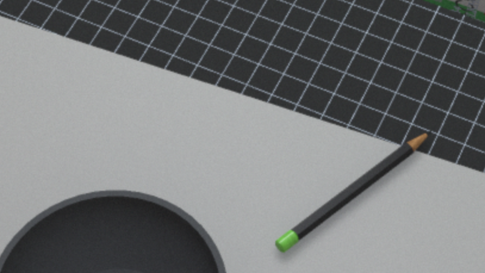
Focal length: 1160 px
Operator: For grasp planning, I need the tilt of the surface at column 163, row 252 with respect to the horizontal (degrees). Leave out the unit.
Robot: 42
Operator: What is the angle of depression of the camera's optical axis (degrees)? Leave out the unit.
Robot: 58
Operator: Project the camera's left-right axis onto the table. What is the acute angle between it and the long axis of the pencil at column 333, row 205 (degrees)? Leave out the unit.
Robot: 40
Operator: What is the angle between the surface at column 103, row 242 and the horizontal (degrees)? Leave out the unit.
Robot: 41
